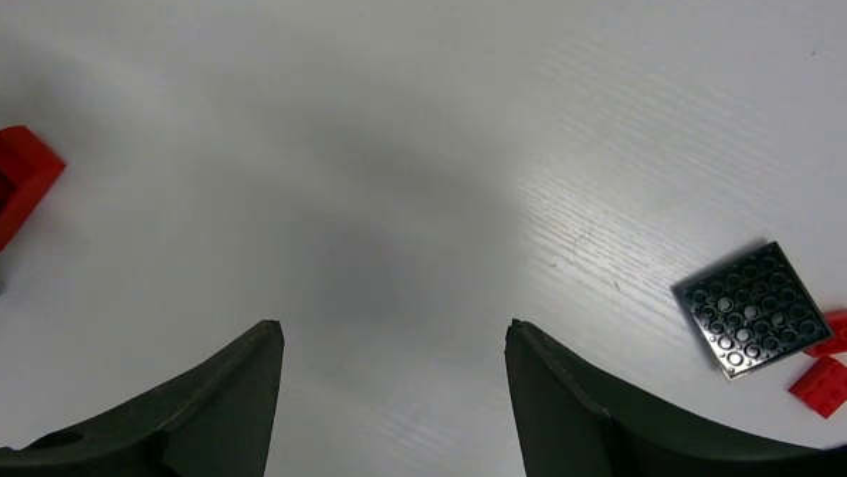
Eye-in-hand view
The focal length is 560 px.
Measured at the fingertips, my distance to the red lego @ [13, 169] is 24.0 cm.
